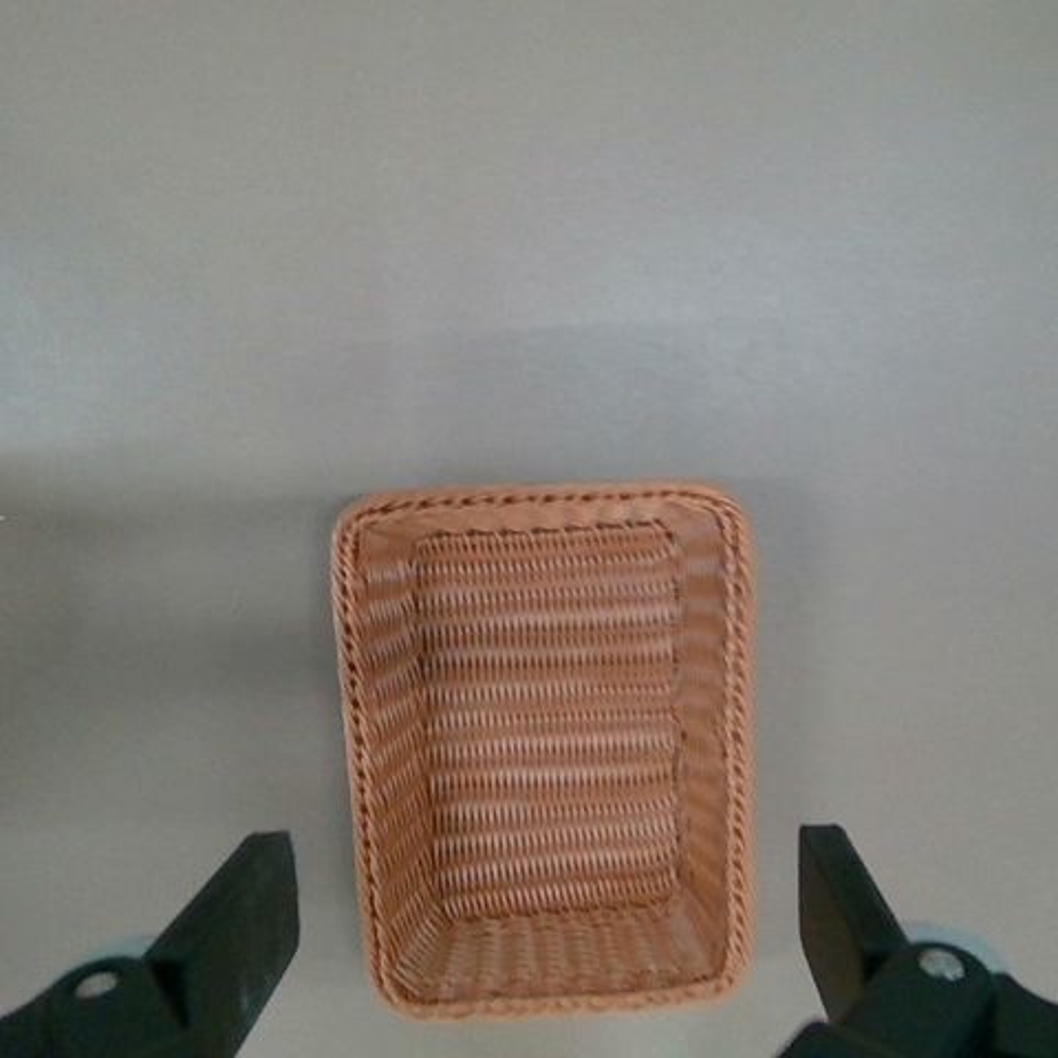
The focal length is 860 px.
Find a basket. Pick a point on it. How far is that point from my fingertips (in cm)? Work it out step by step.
Where the fingertips would meet: pixel (548, 843), depth: about 16.4 cm
Basket: pixel (547, 640), depth: about 56.5 cm
Forward = object depth - fingertip depth = 56.5 - 16.4 = 40.1 cm
Right of the fingertips: about -2.7 cm
Down from the fingertips: about 1.2 cm
Total distance = sqrt(forward^2 + right^2 + down^2) = sqrt(40.1^2 + (-2.7)^2 + 1.2^2) = 40.2 cm
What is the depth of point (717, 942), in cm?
56.0
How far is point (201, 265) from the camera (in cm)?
52.3
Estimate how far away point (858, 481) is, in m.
0.555
